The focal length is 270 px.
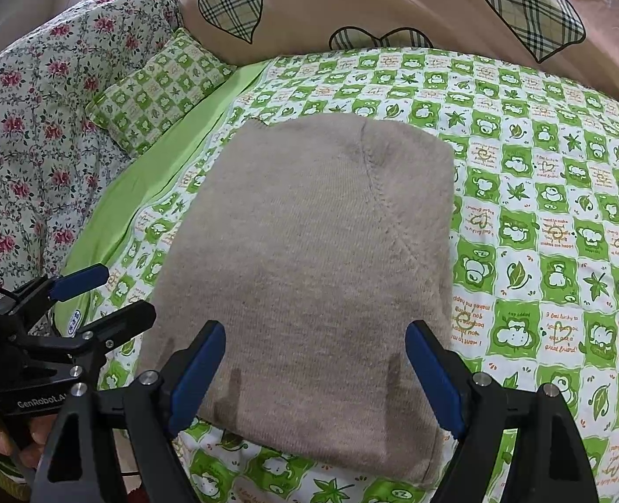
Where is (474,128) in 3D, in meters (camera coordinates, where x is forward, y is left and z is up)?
(0.255, -0.195, 0.147)

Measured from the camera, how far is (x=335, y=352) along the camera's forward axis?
146 mm

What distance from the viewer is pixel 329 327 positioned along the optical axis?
5.93 inches

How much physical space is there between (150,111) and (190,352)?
0.631 m

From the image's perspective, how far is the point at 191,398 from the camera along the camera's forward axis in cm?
7.4

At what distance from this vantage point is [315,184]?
0.669 feet

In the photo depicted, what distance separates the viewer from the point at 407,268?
15.3 centimetres

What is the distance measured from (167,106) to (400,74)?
0.507 meters

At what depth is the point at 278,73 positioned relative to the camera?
18.24 inches

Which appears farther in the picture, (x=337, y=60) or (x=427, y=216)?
(x=337, y=60)

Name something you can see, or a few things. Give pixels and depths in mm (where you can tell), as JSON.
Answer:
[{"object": "folded sweater", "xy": [318, 247], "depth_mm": 173}, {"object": "bed", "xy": [559, 225]}]

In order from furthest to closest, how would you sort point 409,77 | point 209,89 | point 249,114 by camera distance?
point 209,89 → point 249,114 → point 409,77

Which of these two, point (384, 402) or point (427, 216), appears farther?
point (427, 216)

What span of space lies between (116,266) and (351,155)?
0.337 m

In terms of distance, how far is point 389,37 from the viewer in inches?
14.18

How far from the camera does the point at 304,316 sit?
0.511ft

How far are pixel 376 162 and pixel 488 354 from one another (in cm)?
17.2

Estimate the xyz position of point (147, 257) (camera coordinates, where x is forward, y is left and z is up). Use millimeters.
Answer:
(302, 208, -7)
